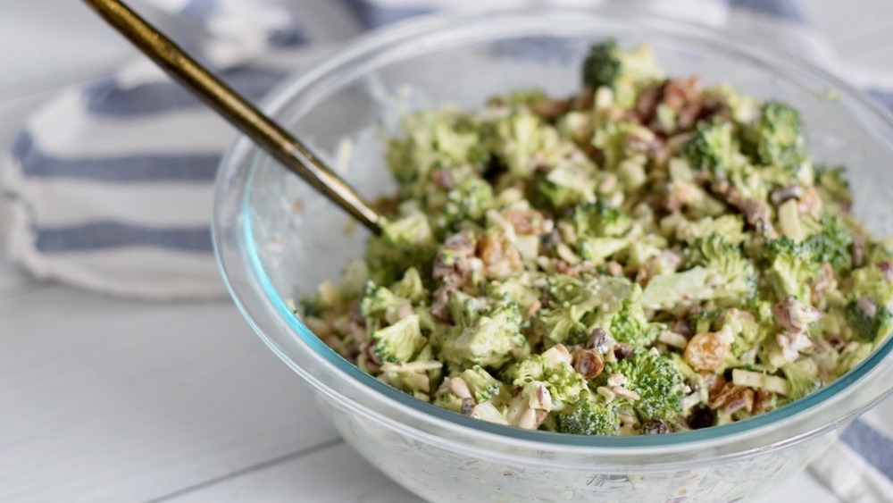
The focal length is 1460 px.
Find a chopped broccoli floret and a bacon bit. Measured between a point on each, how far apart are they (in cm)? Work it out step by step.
Chopped broccoli floret: pixel (488, 339), depth ≈ 42.6 cm
Bacon bit: pixel (456, 261), depth ≈ 45.7 cm
Offset across the image ≈ 2.4 cm
Depth offset = 45.7 − 42.6 = 3.1 cm
Distance = √(offset across the image² + depth offset²) = √(2.4² + 3.1²) = 3.9 cm
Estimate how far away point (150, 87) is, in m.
0.623
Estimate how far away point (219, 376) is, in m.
0.530
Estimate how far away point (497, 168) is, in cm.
52.1
